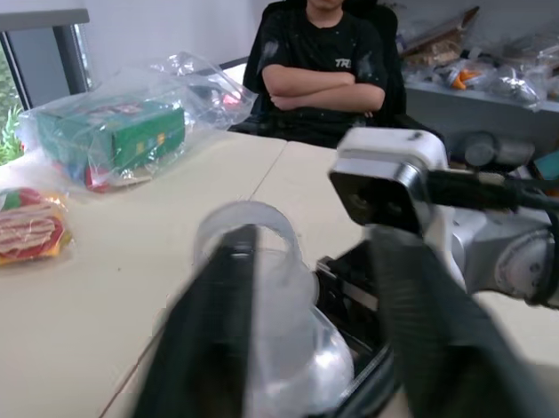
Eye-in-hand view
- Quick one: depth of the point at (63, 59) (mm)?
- 719 mm.
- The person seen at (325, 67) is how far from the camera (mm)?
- 1106 mm.
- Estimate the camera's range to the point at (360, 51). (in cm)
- 109.5 cm.
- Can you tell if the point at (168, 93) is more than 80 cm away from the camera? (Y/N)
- N.
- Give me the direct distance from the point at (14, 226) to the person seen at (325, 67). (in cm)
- 98.0 cm.
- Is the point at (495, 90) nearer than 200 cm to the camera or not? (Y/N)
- Y.
